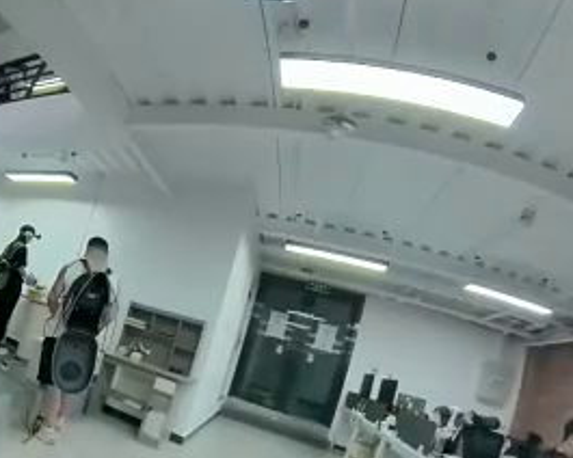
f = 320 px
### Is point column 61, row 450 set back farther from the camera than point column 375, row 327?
no

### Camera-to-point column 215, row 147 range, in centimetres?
about 302 cm

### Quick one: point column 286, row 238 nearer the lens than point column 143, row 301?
no

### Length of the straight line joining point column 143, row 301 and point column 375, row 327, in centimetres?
about 383 cm

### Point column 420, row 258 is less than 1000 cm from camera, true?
yes

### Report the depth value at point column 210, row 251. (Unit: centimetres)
about 334 cm

